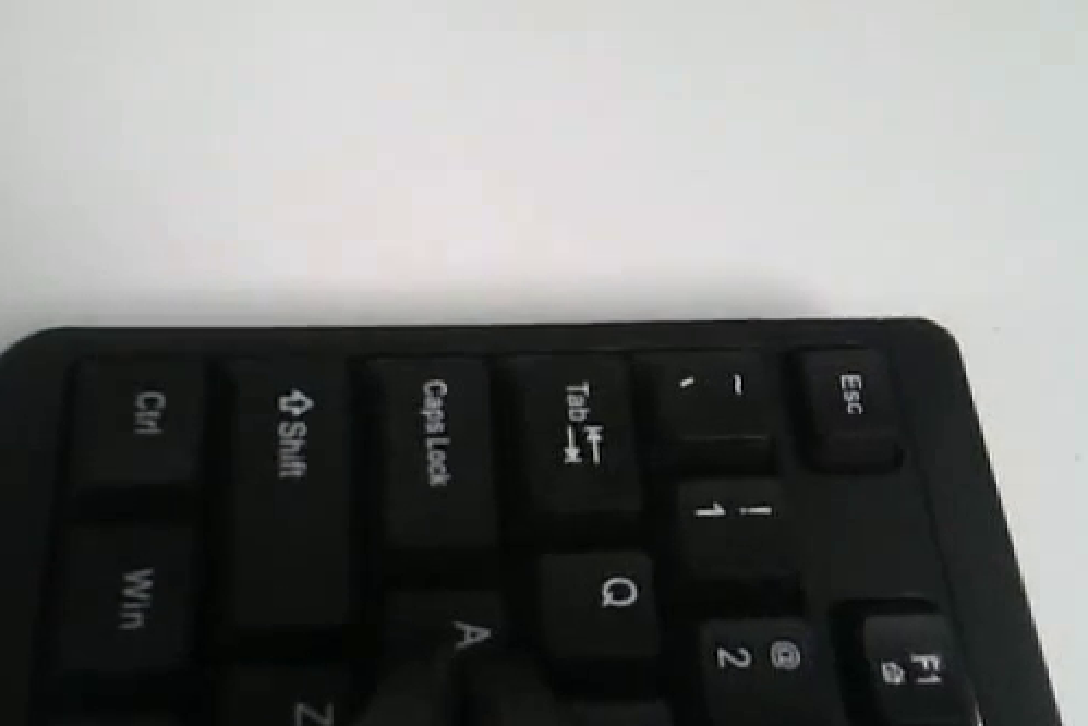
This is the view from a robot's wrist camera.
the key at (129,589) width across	0.016 metres
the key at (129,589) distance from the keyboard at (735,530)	0.076 metres
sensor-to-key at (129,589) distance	0.129 metres
